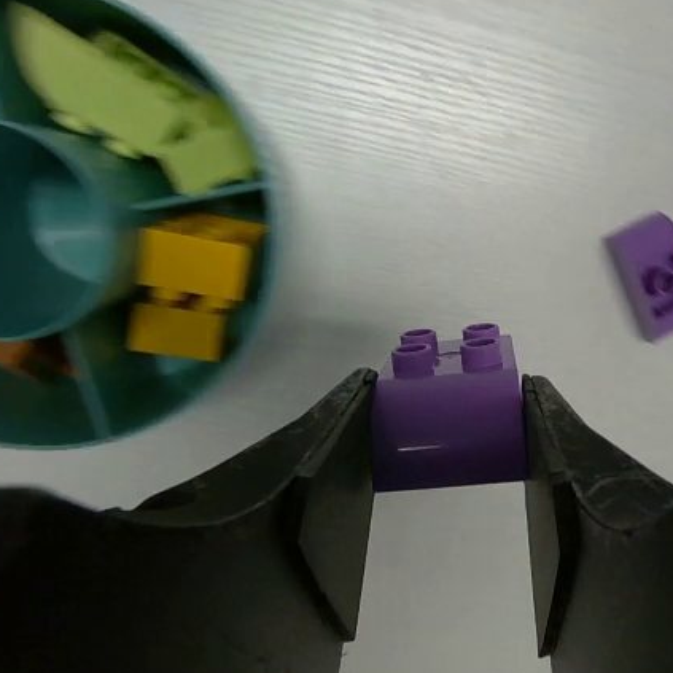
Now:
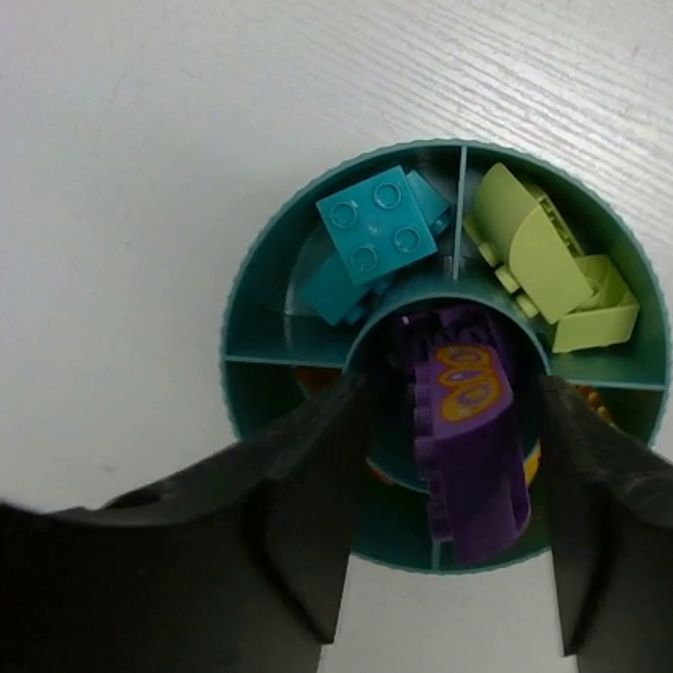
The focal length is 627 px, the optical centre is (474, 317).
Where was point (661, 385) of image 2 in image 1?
[257, 181]
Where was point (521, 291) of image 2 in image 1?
[99, 132]
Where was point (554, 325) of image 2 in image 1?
[162, 163]
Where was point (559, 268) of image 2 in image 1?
[110, 88]
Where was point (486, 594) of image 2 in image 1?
hidden
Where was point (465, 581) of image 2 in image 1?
hidden
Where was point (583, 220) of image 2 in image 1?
[173, 55]
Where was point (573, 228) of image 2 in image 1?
[186, 74]
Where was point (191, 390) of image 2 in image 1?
out of view
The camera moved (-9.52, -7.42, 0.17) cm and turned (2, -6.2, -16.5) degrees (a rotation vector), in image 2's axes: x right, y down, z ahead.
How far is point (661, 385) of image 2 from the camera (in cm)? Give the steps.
Same point in image 1: (257, 181)
Lens distortion: small
Without the rotation = (257, 181) rotated by (-2, 6.2, 16.5) degrees = (373, 162)
Disparity in x = 373 − 661 = -288 px
Pixels from centre = 373 − 474 = -101 px
Depth = (focal length × move right − pixels from centre × move ahead) ÷ disparity = (627 × (-9.52) − (-101) × 0.17) ÷ (-288) = (-5969.04 − (-17.17)) ÷ (-288) = -5951.87 ÷ (-288) = 20.7 cm
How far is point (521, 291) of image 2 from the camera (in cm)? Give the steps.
Same point in image 1: (99, 132)
Lens distortion: small
Without the rotation = (99, 132) rotated by (-2, 6.2, 16.5) degrees = (248, 81)
Disparity in x = 248 − 521 = -273 px
Pixels from centre = 248 − 474 = -226 px
Depth = (focal length × move right − pixels from centre × move ahead) ÷ disparity = (627 × (-9.52) − (-226) × 0.17) ÷ (-273) = (-5969.04 − (-38.42)) ÷ (-273) = -5930.62 ÷ (-273) = 21.7 cm
